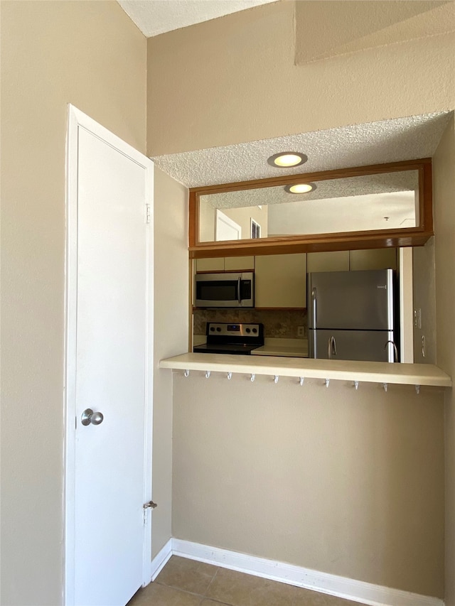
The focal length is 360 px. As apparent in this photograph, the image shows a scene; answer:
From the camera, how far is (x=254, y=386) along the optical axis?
1821 millimetres

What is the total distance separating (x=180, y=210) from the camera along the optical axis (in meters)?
1.96

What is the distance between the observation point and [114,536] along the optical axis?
4.75ft

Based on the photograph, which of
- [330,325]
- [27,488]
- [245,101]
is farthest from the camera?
[330,325]

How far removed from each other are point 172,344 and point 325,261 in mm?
2300

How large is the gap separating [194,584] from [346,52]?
2.42 m

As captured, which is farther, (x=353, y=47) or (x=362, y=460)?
(x=362, y=460)

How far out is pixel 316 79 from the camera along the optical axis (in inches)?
55.2

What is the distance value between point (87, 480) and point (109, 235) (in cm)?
93

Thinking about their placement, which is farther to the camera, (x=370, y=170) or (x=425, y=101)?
(x=370, y=170)

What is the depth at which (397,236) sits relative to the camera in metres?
1.63

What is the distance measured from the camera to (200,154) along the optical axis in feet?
5.31

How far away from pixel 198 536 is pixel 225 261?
2.73 metres

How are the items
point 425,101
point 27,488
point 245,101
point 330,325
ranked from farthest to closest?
point 330,325 → point 245,101 → point 425,101 → point 27,488

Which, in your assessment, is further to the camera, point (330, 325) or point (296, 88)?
point (330, 325)

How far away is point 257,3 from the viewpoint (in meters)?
1.47

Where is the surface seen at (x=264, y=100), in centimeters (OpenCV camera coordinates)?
(16, -84, 148)

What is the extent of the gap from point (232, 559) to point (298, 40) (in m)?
2.42

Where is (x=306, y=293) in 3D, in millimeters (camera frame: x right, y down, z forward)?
(836, -98, 3748)

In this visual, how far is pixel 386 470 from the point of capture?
162cm

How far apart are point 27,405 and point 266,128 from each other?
134cm

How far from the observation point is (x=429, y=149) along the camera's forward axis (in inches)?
60.7

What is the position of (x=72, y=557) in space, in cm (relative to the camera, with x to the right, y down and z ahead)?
(-54, 88, 123)
